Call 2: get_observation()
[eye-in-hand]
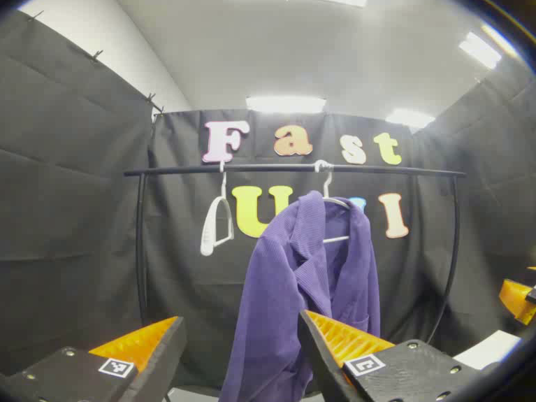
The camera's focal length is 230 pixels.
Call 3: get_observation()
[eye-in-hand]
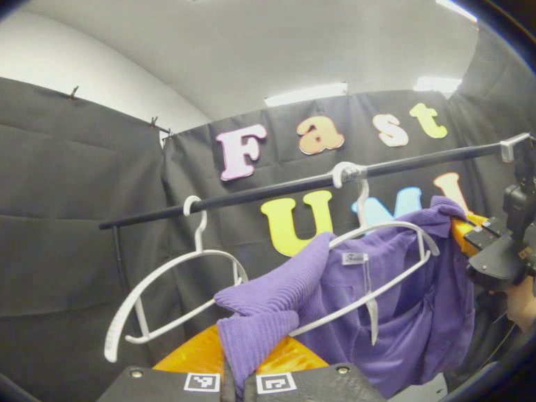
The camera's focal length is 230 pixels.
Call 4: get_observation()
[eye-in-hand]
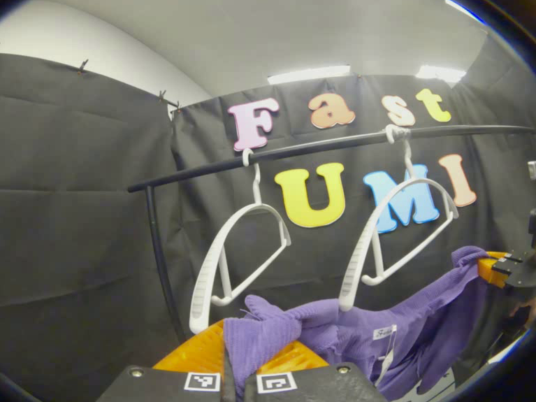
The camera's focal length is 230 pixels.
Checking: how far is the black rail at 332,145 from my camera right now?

~0.3m.

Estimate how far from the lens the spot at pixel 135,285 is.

~0.7m.

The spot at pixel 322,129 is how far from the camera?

~1.1m.

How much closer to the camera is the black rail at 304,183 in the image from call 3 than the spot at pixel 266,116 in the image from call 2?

1.1m.

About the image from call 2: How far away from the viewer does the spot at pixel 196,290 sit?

~1.0m.

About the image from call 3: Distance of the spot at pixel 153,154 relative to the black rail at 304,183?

~1.2m.

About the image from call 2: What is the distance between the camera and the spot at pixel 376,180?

~1.3m.

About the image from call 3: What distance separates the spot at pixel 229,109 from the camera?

~2.7m.

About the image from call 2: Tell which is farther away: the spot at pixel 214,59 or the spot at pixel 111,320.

The spot at pixel 214,59.

